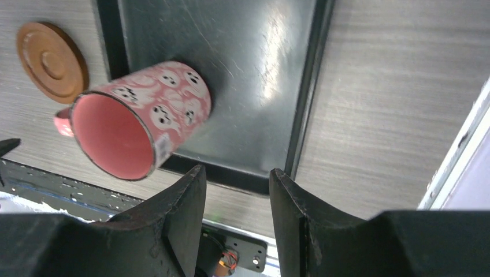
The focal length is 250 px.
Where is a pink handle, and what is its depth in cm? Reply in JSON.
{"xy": [62, 116], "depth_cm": 23.3}
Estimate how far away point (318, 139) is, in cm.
27.9
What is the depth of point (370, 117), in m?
0.249
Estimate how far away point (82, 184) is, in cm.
47.6
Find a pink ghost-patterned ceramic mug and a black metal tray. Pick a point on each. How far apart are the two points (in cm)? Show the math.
Pink ghost-patterned ceramic mug: at (121, 135), depth ≈ 23.7 cm
Black metal tray: at (251, 41), depth ≈ 25.1 cm
Gap across the image ≈ 15.6 cm
Depth gap = 25.1 − 23.7 = 1.4 cm
Straight-line distance = √(gap across the image² + depth gap²) = √(15.6² + 1.4²) = 15.7 cm
